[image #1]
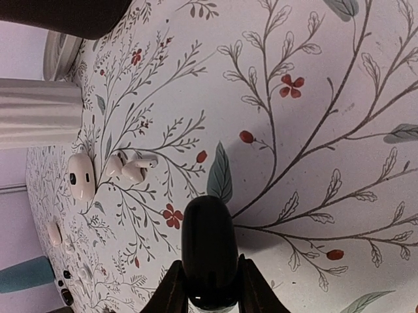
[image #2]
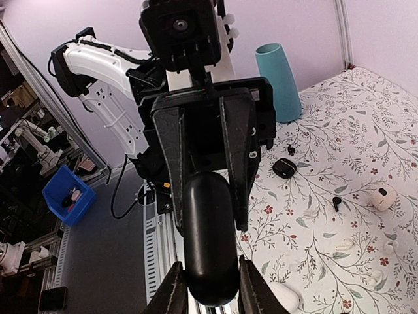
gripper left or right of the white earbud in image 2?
left
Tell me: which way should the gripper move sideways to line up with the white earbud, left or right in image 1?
left
